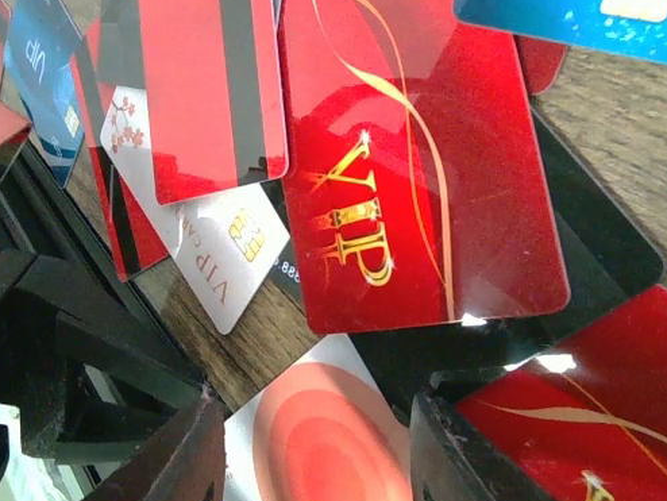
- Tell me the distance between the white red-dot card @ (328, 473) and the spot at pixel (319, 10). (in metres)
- Straight line: 0.099 m.
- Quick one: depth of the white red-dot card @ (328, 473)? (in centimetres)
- I'd say 11.7 cm.
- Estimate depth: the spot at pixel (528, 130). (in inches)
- Its depth is about 3.2 in.
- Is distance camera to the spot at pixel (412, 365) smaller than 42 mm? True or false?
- false
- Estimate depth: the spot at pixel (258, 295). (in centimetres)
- It's about 12.9 cm away.
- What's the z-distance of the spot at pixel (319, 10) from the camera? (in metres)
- The depth is 0.105 m.
